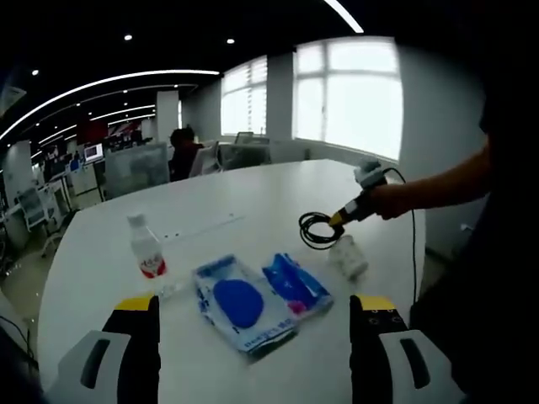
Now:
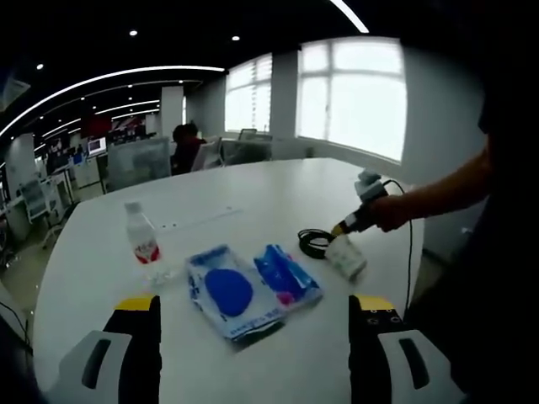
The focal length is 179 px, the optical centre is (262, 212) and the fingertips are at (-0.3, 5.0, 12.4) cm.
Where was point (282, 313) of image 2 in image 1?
[294, 322]
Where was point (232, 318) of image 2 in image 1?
[244, 330]
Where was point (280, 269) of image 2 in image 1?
[289, 278]
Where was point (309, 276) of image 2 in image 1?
[319, 283]
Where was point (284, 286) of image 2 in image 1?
[294, 295]
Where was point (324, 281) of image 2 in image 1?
[332, 287]
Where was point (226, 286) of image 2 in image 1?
[236, 297]
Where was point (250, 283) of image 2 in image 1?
[260, 293]
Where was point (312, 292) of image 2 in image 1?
[323, 299]
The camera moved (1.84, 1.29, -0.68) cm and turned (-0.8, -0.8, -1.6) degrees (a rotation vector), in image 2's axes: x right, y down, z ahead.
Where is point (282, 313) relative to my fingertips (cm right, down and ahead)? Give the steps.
Match in image 1: (294, 322)
Lens distortion: too large to triangulate
Depth by eye ~ 26.3 cm
Right of the camera ~ 3.4 cm
Down from the camera ~ 16.8 cm
From the fingertips = (right, down, depth) - fingertips = (3.4, 16.8, 26.3) - (-0.3, 5.0, 12.4) = (3.7, 11.8, 13.9) cm
Would closing now pinch that exact spot? no
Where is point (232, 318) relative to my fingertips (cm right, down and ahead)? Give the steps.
Match in image 1: (244, 330)
Lens distortion: too large to triangulate
Depth by eye ~ 24.8 cm
Right of the camera ~ -4.8 cm
Down from the camera ~ 17.0 cm
From the fingertips = (right, down, depth) - fingertips = (-4.8, 17.0, 24.8) - (-0.3, 5.0, 12.4) = (-4.5, 12.0, 12.4) cm
Would closing now pinch that exact spot? no
